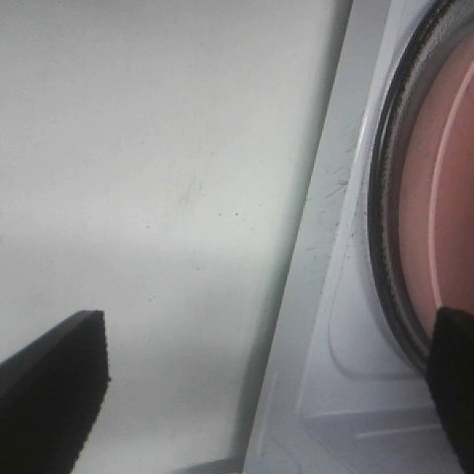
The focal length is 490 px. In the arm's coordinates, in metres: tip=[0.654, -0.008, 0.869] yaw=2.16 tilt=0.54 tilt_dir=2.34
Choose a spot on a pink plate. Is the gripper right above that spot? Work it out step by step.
Pink plate: at (466, 227)
Where the gripper would land: (123, 221)
Offset right in the picture ≈ 0.160 m
Offset up in the picture ≈ -0.011 m
Picture right, in the arm's axes = (cos(yaw), sin(yaw)) = (cos(2.16), sin(2.16)) = (-0.556, 0.831)
Picture up, in the arm's axes = (-sin(yaw), cos(yaw)) = (-0.831, -0.556)
Move = offset right × picture right + offset up × picture up = 0.160 × (-0.556, 0.831) + (-0.011) × (-0.831, -0.556) = (-0.080, 0.139) m
New position = tip + move = (0.654, -0.008) + (-0.080, 0.139) = (0.574, 0.131) m
Length of the move = √((-0.080)² + 0.139²) = 0.160 m
Lined up (within 0.02 m)? 0.160 ≥ 0.02, so no
